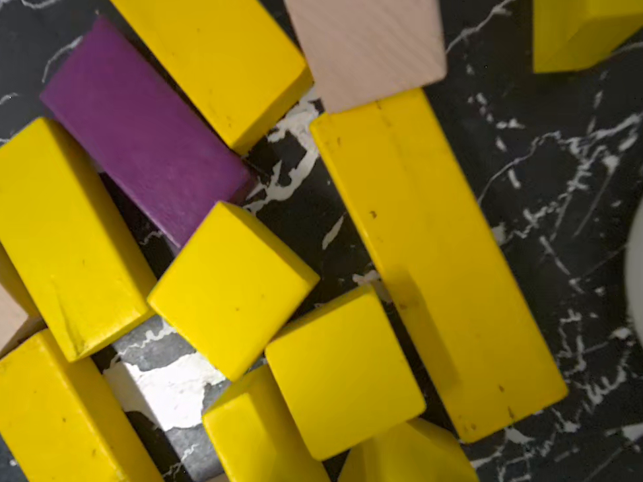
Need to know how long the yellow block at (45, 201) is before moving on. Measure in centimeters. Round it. 6 cm
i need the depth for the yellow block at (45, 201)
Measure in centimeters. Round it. 13 cm
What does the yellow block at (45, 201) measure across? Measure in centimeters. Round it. 3 cm
